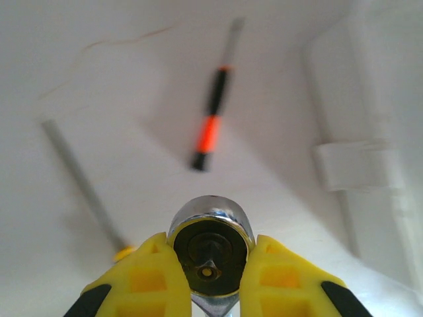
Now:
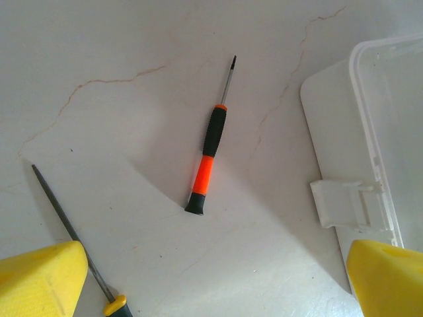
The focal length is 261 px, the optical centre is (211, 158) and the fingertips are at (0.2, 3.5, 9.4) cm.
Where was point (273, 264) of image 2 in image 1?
[278, 225]
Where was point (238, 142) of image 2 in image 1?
[244, 104]
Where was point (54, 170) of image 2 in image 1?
[65, 128]
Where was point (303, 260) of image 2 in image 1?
[308, 223]
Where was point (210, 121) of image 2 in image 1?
[215, 81]
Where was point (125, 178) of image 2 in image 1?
[133, 136]
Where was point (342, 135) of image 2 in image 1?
[347, 94]
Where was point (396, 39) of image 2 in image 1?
out of view
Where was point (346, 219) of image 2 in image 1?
[350, 181]
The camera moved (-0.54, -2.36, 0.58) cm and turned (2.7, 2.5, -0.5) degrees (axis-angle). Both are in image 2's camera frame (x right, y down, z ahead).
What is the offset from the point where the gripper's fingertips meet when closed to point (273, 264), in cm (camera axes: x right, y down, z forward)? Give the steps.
In image 1: (278, 225)
Lens distortion: small
Corrected for the turn = (278, 225) rotated by (-2.7, -2.5, 0.5) degrees = (266, 238)
Disparity in y = 238 - 264 = -26 px
Pixels from centre = 238 - 158 = 80 px
Depth = (focal length · move down - pixels from centre · move ahead) / disparity = (261 · (-2.36) - 80 · 0.58) / (-26) = (-615.96 - 46.4) / (-26) = -662.36 / (-26) = 25.5 cm
Right of the camera = (x - centre x) · depth / focal length = (273 - 211) · 25.5 / 261 = 6.1 cm
Down from the camera = (y - centre y) · depth / focal length = (264 - 158) · 25.5 / 261 = 10.4 cm
Offset = (right, down, depth) - fingertips = (6.1, 10.4, 25.5) - (0.2, 3.5, 9.4) = (5.9, 6.9, 16.1) cm
Between the fingers? no
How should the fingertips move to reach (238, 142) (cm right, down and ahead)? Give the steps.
In image 1: (244, 104)
Lens distortion: small
Corrected for the turn = (244, 104) rotated by (-2.7, -2.5, 0.5) degrees = (233, 117)
Disparity in y = 117 - 142 = -25 px
Pixels from centre = 117 - 158 = -41 px
Depth = (focal length · move down - pixels from centre · move ahead) / disparity = (261 · (-2.36) - (-41) · 0.58) / (-25) = (-615.96 - (-23.78)) / (-25) = -592.18 / (-25) = 23.7 cm
Right of the camera = (x - centre x) · depth / focal length = (238 - 211) · 23.7 / 261 = 2.5 cm
Down from the camera = (y - centre y) · depth / focal length = (142 - 158) · 23.7 / 261 = -1.5 cm
Offset = (right, down, depth) - fingertips = (2.5, -1.5, 23.7) - (0.2, 3.5, 9.4) = (2.3, -5.0, 14.3) cm
Between the fingers? no
